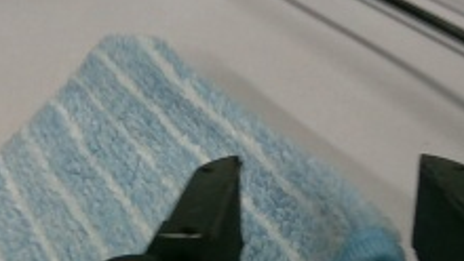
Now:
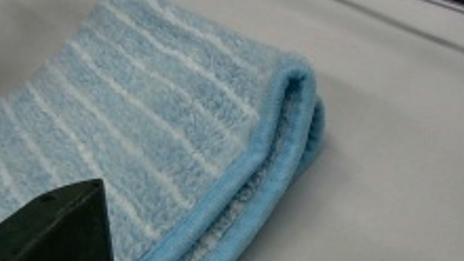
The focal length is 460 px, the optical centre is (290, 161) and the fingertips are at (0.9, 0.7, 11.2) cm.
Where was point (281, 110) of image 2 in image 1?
out of view
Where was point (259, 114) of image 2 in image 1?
out of view
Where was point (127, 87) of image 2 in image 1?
[130, 193]
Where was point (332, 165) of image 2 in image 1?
out of view
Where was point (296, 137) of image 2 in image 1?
out of view
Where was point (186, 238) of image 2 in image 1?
out of view
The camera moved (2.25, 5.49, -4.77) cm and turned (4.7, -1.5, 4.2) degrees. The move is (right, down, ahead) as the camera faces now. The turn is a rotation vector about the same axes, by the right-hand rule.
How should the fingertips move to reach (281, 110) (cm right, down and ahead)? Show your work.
Same point in image 1: out of view, so can't triangulate
Estimated depth ≈ 15.1 cm
Right of the camera = (x - centre x) × depth / focal length = (281 - 290) × 15.1 / 460 = -0.3 cm
Down from the camera = (y - centre y) × depth / focal length = (110 - 161) × 15.1 / 460 = -1.7 cm
Offset = (right, down, depth) - fingertips = (-0.3, -1.7, 15.1) - (0.9, 0.7, 11.2) = (-1.2, -2.4, 3.9) cm
Is that point where the fingertips would close? no
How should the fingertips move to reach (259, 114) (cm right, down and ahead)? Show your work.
Same point in image 1: out of view, so can't triangulate
Estimated depth ≈ 15.3 cm
Right of the camera = (x - centre x) × depth / focal length = (259 - 290) × 15.3 / 460 = -1.0 cm
Down from the camera = (y - centre y) × depth / focal length = (114 - 161) × 15.3 / 460 = -1.6 cm
Offset = (right, down, depth) - fingertips = (-1.0, -1.6, 15.3) - (0.9, 0.7, 11.2) = (-1.9, -2.3, 4.1) cm
Is that point where the fingertips would close? no
